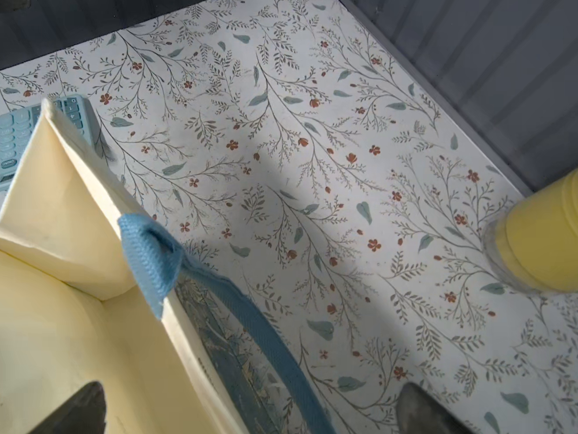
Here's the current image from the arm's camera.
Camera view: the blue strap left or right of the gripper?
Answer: Left
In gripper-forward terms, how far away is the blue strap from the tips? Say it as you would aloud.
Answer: Forty-one millimetres
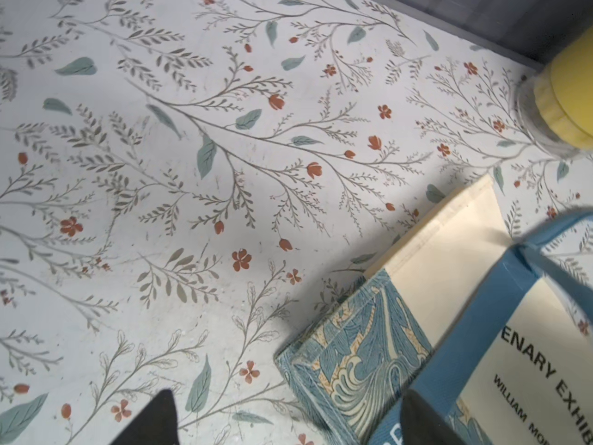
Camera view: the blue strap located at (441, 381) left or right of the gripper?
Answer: Right
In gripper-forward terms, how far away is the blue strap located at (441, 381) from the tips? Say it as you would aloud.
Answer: One hundred one millimetres
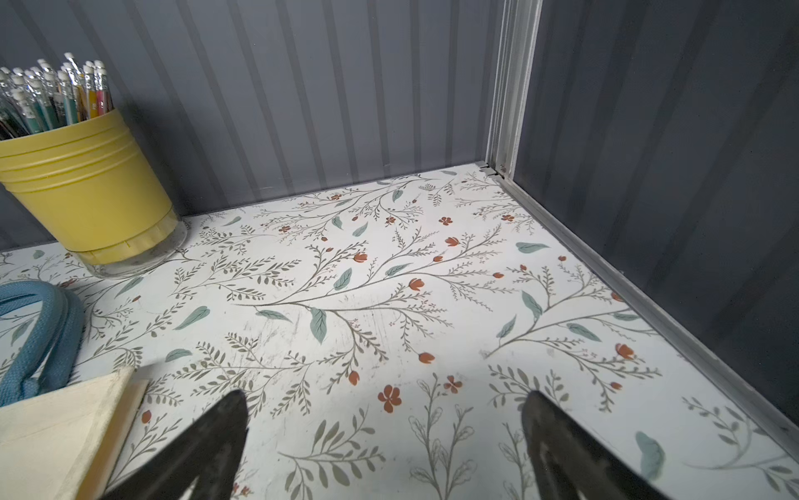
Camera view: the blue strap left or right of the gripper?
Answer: Left
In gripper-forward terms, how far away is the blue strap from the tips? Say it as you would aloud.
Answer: One hundred twenty millimetres
